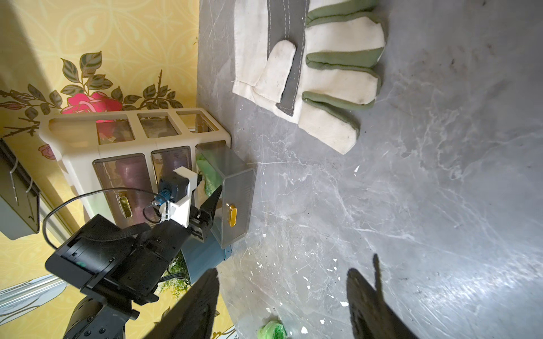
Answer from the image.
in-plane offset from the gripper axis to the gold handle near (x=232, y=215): Left 9.0 cm / down 15.1 cm
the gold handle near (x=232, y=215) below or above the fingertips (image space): Above
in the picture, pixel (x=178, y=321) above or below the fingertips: Below
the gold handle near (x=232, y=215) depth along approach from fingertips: 23.1 cm
